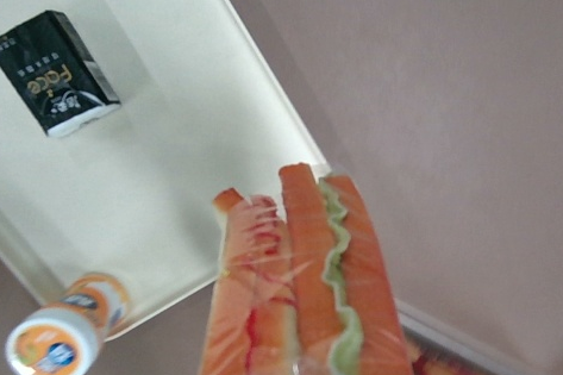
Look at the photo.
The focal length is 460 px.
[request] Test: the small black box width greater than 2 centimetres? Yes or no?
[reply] yes
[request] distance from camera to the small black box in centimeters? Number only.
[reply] 31.6
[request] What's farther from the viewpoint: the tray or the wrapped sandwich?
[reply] tray
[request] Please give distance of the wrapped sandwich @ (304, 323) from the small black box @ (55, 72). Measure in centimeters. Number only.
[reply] 31.8
